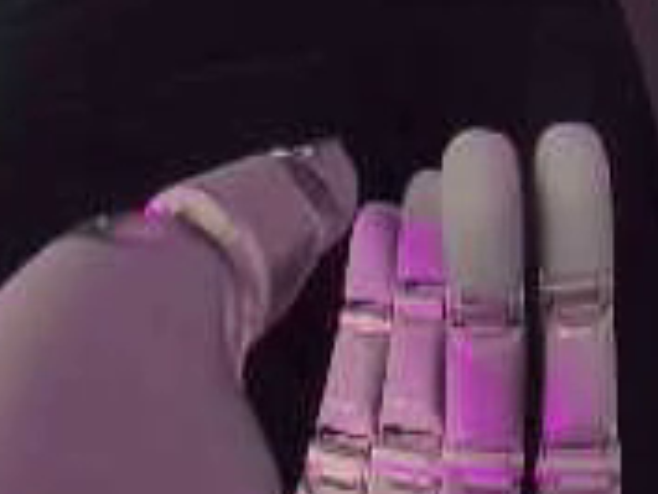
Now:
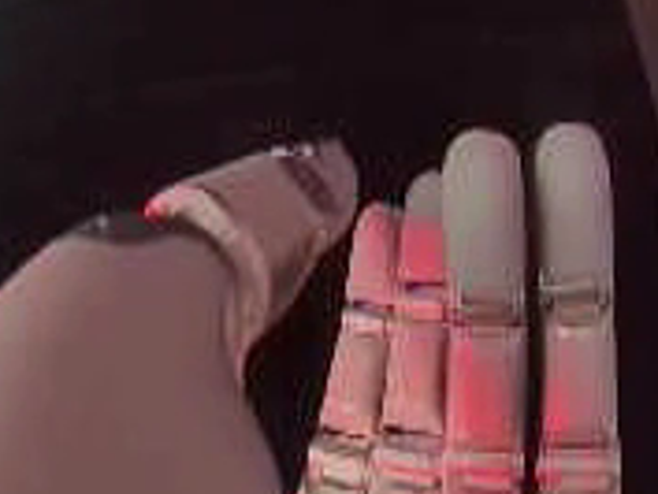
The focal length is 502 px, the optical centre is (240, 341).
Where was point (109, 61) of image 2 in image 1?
[107, 63]
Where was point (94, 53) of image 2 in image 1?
[92, 57]
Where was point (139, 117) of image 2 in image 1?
[139, 116]
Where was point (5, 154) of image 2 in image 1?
[6, 160]
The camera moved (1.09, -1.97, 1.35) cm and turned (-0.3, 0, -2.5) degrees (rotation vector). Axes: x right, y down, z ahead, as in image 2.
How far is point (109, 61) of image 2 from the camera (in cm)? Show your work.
Match in image 1: (107, 63)
Lens distortion: too large to triangulate
Depth by eye ~ 92.4 cm
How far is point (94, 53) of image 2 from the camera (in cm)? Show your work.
Match in image 1: (92, 57)
Lens distortion: too large to triangulate
Depth by eye ~ 94.8 cm
